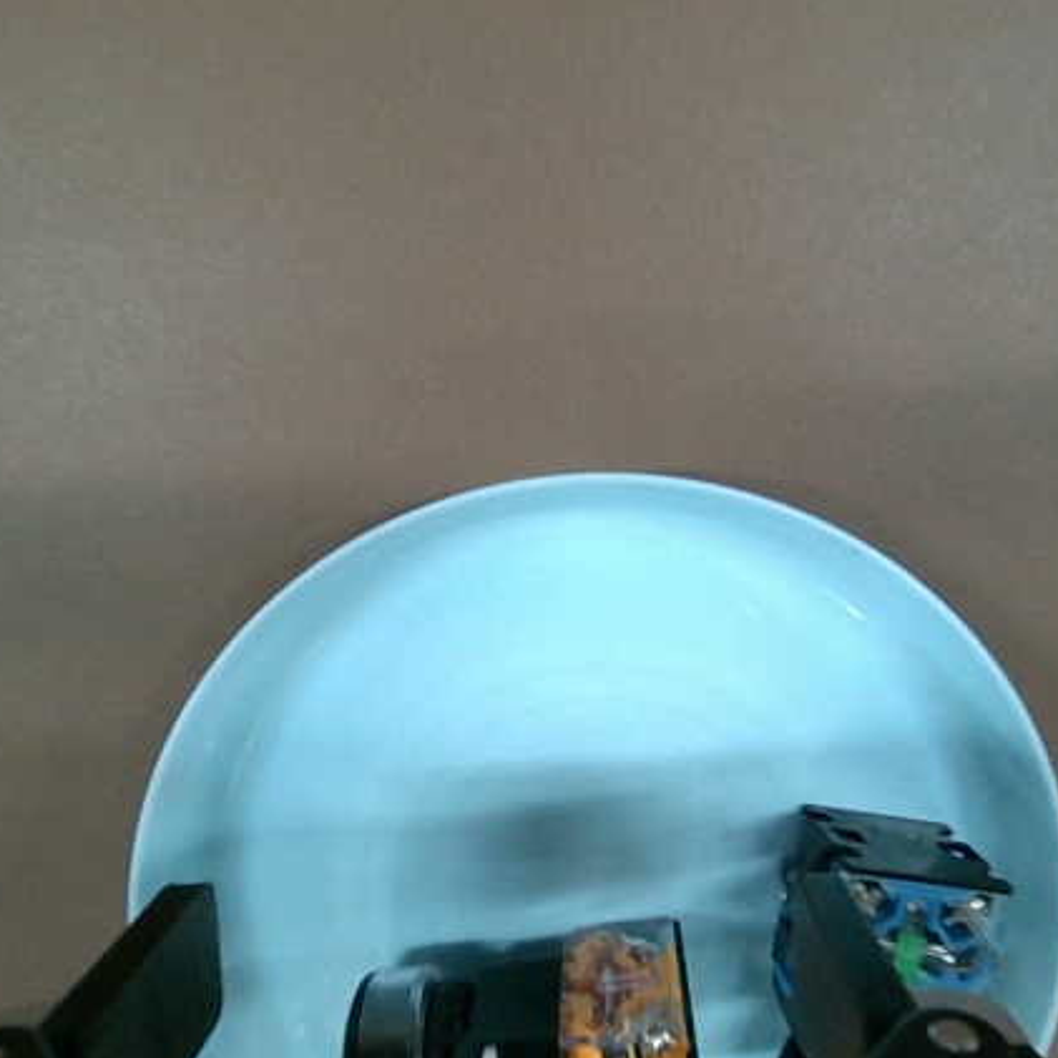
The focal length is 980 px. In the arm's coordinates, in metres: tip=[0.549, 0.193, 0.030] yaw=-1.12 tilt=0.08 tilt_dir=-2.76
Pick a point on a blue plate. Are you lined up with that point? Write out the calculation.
Blue plate: at (551, 707)
Spot straight below the gripper: (525, 796)
Offset right in the picture ≈ 0.006 m
Offset up in the picture ≈ 0.019 m
Picture right, in the arm's axes = (cos(yaw), sin(yaw)) = (cos(-1.12), sin(-1.12)) = (0.436, -0.900)
Picture up, in the arm's axes = (-sin(yaw), cos(yaw)) = (0.900, 0.436)
Move = offset right · picture right + offset up · picture up = 0.006 · (0.436, -0.900) + 0.019 · (0.900, 0.436) = (0.020, 0.003) m
Goal = tip + move = (0.549, 0.193) + (0.020, 0.003) = (0.569, 0.196) m
Distance to move = √(0.020² + 0.003²) = 0.02022 m
Lined up (within 0.02 m)? 0.02022 ≥ 0.02, so no
